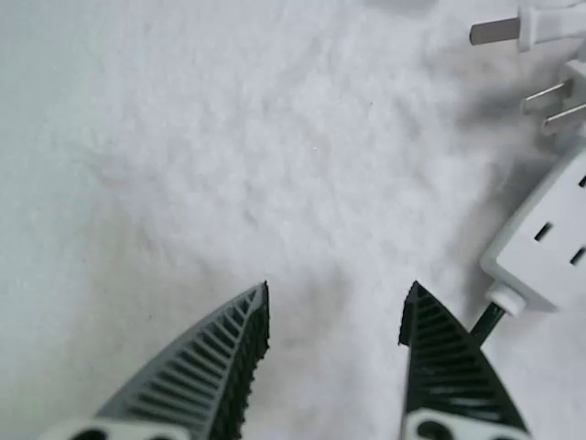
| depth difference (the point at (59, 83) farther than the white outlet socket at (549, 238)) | 0.07 m |
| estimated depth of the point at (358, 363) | 0.14 m |
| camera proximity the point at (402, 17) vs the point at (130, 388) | the point at (130, 388) |
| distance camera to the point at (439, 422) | 0.08 m |
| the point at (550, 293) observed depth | 0.12 m |
